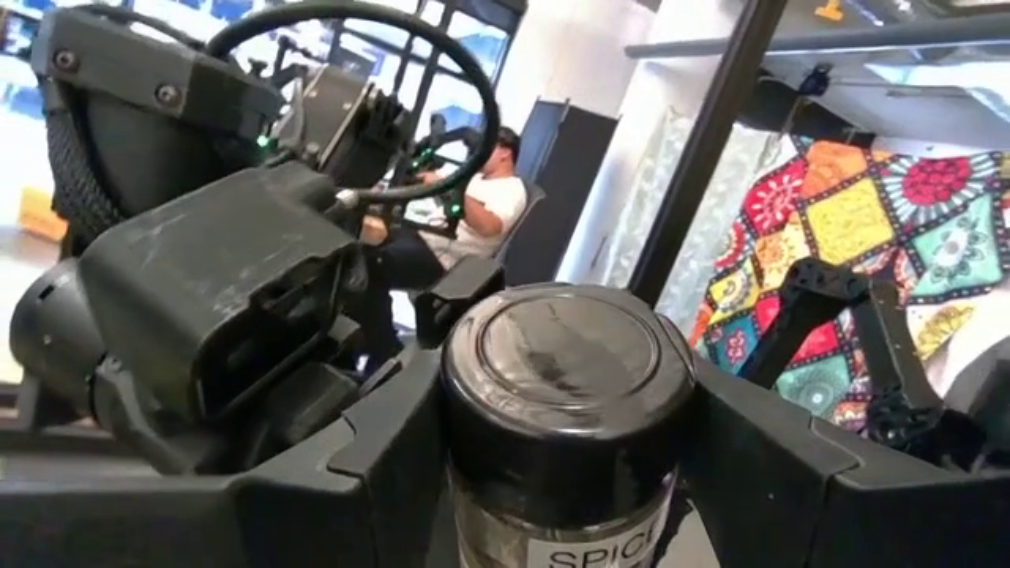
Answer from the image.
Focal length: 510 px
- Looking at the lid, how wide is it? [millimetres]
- 39 mm
